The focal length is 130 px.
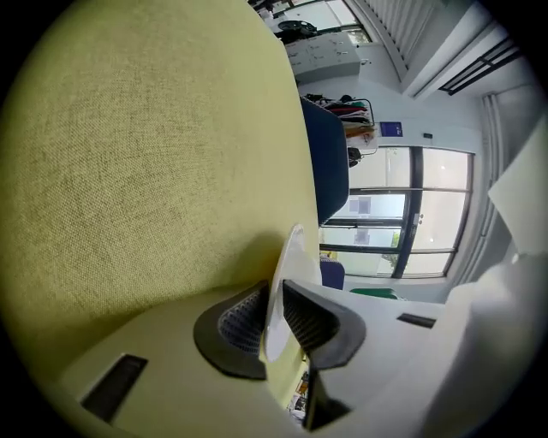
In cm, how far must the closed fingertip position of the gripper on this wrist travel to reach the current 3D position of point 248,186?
8.5

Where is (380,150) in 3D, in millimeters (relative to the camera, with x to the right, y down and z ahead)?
(2226, -1429, 2105)

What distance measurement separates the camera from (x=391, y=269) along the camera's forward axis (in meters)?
2.826

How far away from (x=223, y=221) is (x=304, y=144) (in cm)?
25.0

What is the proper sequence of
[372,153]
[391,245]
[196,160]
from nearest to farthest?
[196,160]
[372,153]
[391,245]

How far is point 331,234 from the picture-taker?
333.4 cm

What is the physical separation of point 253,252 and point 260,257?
0.041 ft

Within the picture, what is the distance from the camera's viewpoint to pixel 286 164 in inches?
6.71

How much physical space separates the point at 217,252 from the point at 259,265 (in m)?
0.055

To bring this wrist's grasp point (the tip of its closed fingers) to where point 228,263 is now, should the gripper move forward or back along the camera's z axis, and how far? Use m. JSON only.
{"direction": "back", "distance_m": 0.021}

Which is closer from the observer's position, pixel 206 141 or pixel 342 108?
pixel 206 141

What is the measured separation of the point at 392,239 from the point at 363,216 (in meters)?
1.048

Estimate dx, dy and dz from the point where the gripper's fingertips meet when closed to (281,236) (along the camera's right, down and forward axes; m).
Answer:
(-0.001, -0.031, 0.049)

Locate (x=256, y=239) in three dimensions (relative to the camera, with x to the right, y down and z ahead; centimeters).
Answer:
(-1.7, 1.9, 11.8)

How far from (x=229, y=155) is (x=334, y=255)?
13.047 ft

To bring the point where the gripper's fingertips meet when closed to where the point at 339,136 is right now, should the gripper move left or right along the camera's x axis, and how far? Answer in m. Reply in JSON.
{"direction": "right", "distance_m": 0.174}

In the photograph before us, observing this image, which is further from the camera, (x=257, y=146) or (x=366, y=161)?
(x=366, y=161)

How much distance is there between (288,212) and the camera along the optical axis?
175 mm

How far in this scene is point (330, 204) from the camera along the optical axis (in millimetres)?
380

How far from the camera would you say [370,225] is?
9.115 feet

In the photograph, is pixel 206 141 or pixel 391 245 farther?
pixel 391 245

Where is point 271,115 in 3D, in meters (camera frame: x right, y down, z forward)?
(-0.004, -0.125, 0.134)

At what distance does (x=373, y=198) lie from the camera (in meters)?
2.548

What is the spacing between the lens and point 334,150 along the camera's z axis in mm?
323

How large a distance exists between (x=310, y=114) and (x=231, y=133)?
0.309m

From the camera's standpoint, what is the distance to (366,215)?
2.766 m

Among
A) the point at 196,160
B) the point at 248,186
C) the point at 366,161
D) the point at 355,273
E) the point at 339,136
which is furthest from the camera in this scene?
the point at 355,273
